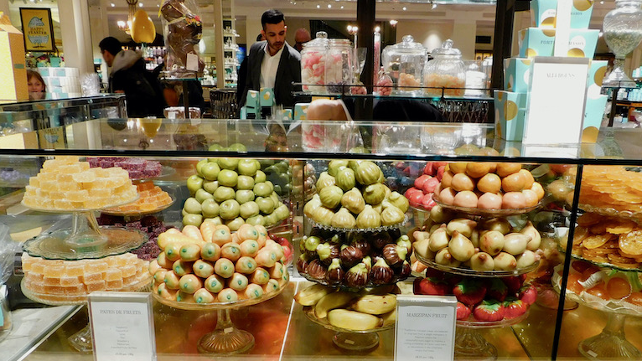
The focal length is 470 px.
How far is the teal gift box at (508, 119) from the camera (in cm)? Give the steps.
Endpoints: (511, 91), (507, 141)
Physical size ≈ 15.2 cm
Size in pixels = √((511 − 507)² + (141 − 91)²) = 50 px
Distance from the camera = focal length × physical size ÷ size in pixels = 470 × 15.2 ÷ 50 = 142.9 cm
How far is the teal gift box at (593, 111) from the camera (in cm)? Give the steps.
Endpoints: (596, 90), (587, 142)
Physical size ≈ 16.4 cm
Size in pixels = √((596 − 587)² + (142 − 90)²) = 53 px
Distance from the camera = focal length × physical size ÷ size in pixels = 470 × 16.4 ÷ 53 = 145.4 cm
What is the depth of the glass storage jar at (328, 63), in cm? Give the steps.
Endpoints: (323, 32), (323, 94)
Physical size ≈ 33.3 cm
Size in pixels = 94 − 32 = 62 px
Distance from the camera = focal length × physical size ÷ size in pixels = 470 × 33.3 ÷ 62 = 252.4 cm
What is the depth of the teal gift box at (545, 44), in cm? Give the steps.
Endpoints: (519, 42), (597, 43)
Physical size ≈ 22.9 cm
Size in pixels = √((597 − 519)² + (43 − 42)²) = 78 px
Distance from the camera = focal length × physical size ÷ size in pixels = 470 × 22.9 ÷ 78 = 138.0 cm
